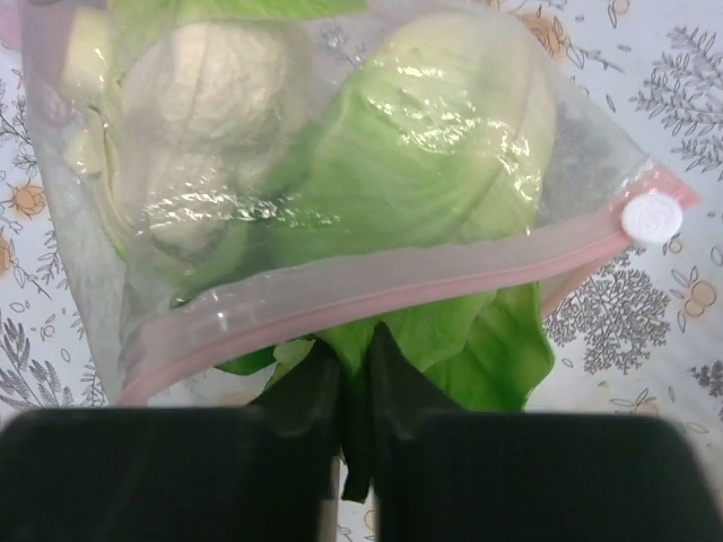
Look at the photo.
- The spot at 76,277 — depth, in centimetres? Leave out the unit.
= 23.5
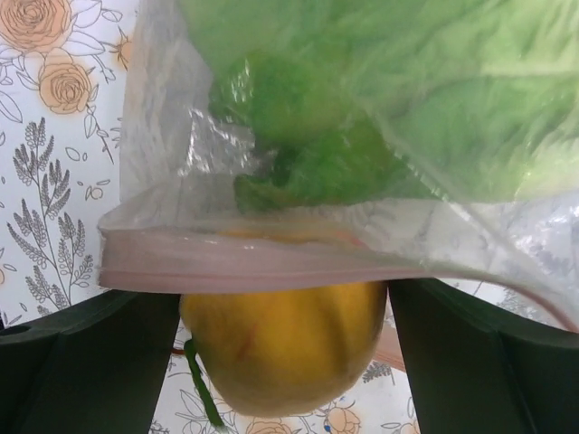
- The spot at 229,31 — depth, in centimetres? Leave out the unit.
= 17.8
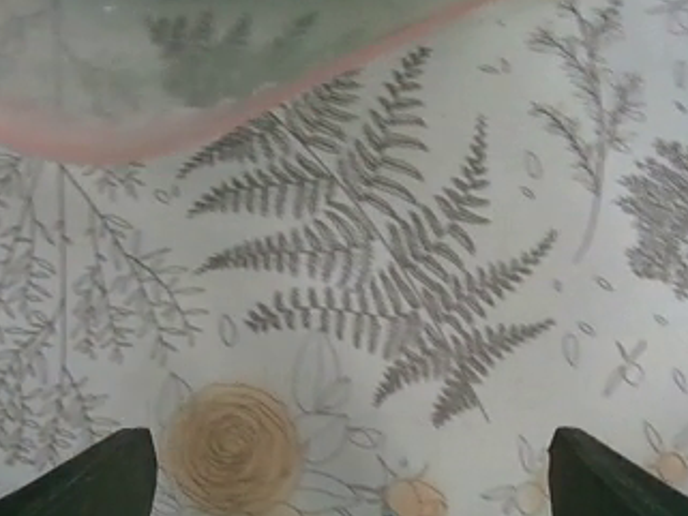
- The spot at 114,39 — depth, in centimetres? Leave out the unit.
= 27.2
